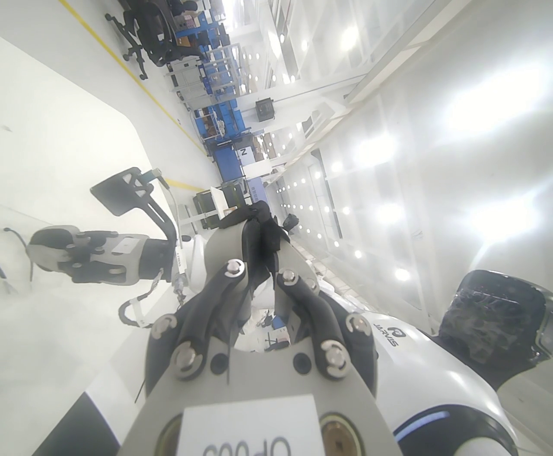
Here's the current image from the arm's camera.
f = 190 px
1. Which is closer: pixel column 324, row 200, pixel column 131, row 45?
Of pixel column 324, row 200 and pixel column 131, row 45, the camera is closer to pixel column 131, row 45.
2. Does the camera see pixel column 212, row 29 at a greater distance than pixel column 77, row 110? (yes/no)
Yes.
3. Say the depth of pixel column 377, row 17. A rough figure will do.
Pixel column 377, row 17 has a depth from the camera of 3.1 m.
